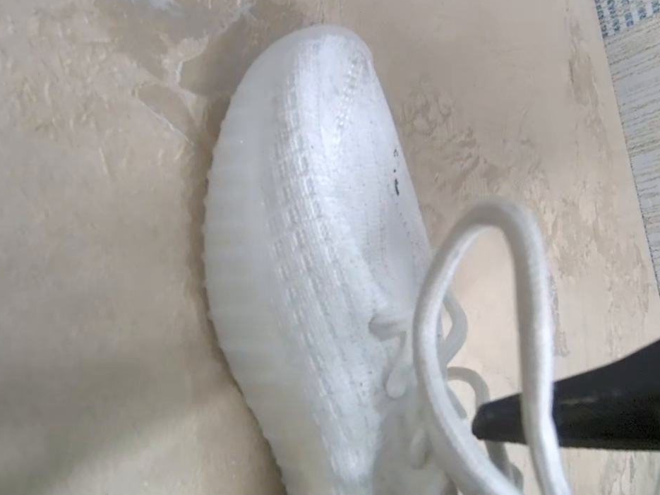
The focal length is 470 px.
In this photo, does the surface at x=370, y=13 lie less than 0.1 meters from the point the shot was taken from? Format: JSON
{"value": false}
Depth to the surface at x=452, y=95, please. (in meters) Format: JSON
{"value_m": 0.269}
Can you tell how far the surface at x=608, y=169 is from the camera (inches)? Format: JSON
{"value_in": 18.4}
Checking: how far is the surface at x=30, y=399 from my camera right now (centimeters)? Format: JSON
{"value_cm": 11.0}
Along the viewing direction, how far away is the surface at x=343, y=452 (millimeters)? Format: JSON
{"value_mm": 118}
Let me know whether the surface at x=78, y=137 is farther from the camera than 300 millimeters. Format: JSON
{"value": false}
